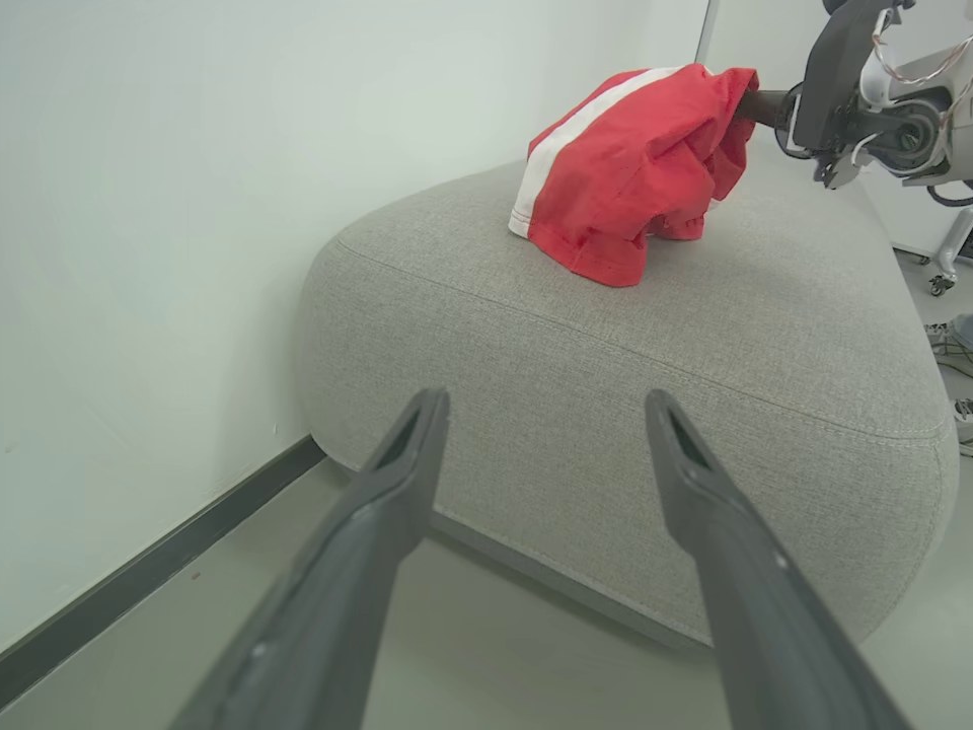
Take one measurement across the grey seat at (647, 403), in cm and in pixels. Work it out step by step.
True size ~ 52.8 cm
Endpoints: (309, 420), (943, 389)
Size in pixels = sqrt((943 - 309)**2 + (420 - 389)**2) = 635 px
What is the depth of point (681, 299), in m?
0.37
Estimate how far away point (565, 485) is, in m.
0.37
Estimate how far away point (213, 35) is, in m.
0.33
